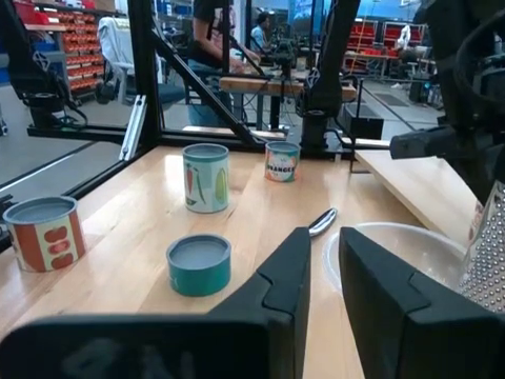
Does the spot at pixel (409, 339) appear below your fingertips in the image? yes
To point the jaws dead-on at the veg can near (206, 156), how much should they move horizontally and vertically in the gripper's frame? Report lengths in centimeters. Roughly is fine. left: 13 cm, then down: 7 cm
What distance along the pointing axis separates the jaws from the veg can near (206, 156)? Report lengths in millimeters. roughly 360 mm
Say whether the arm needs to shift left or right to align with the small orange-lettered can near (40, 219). left
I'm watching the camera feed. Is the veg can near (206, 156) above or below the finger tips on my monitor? above
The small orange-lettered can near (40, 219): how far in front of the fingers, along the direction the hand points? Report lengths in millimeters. roughly 225 mm
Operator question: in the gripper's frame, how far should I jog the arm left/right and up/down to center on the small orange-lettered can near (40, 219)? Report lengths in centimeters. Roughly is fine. left: 28 cm, then down: 10 cm
